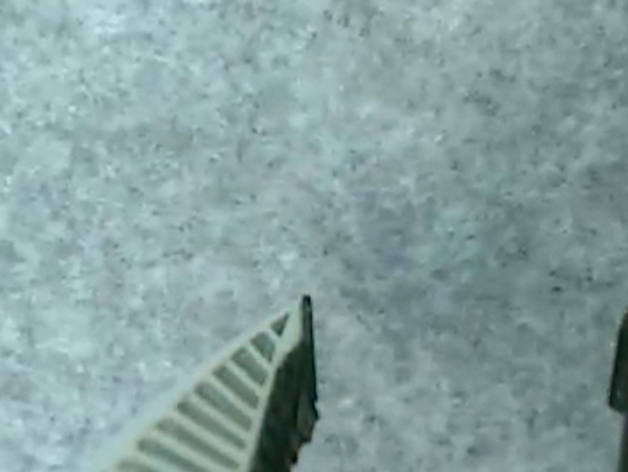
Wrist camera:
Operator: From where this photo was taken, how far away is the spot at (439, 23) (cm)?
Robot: About 13.2 centimetres
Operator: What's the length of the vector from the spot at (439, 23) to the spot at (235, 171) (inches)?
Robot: About 1.7 inches
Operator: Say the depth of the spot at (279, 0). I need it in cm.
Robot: About 13.2 centimetres
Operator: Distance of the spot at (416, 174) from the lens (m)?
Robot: About 0.136 metres
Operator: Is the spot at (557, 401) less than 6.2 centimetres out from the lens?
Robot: No
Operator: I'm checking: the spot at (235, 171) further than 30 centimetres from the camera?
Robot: No
